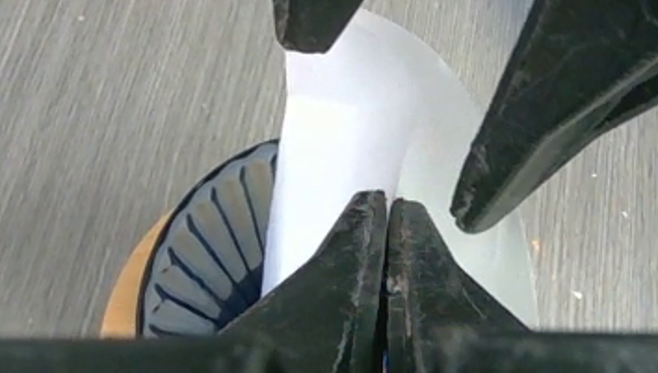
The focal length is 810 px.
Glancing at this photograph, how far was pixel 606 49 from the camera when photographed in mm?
95

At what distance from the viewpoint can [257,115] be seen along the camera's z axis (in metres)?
0.37

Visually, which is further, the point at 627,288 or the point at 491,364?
the point at 627,288

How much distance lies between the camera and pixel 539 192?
0.38 m

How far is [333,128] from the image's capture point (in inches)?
7.08

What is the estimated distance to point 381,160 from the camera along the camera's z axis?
6.75 inches

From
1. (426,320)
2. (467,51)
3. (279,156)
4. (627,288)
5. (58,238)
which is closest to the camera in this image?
(426,320)

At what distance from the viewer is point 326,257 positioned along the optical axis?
112 mm

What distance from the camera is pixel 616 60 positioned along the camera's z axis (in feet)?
0.31

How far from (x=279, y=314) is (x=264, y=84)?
0.960 ft

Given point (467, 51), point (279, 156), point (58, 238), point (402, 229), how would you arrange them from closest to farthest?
point (402, 229) < point (279, 156) < point (58, 238) < point (467, 51)

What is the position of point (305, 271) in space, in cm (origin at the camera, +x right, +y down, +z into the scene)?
(-0.3, 1.1, 10.6)

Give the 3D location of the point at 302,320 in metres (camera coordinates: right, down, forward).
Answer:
(-0.003, 0.014, 0.090)

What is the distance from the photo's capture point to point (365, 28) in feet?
0.62

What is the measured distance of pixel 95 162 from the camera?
353 millimetres

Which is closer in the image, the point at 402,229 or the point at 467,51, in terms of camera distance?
the point at 402,229

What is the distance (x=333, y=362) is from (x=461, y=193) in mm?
71

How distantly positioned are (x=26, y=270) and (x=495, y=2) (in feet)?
0.84

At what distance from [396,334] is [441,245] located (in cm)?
3.4

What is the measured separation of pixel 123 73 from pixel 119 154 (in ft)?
0.13

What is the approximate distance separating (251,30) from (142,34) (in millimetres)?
51

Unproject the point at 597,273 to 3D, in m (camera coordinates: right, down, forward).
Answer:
(0.126, 0.041, 0.369)
